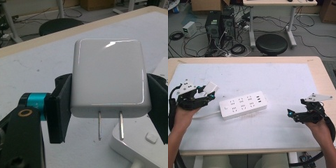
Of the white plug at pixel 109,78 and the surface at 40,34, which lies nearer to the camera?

The white plug at pixel 109,78

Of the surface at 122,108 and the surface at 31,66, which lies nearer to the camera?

The surface at 122,108

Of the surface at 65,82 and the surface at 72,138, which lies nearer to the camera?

The surface at 65,82

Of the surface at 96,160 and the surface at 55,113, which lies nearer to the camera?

The surface at 55,113

